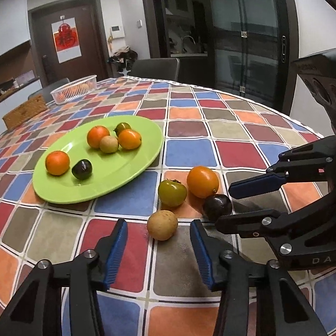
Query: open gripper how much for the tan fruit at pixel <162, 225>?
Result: 2.6 centimetres
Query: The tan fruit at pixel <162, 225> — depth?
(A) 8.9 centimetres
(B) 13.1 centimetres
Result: B
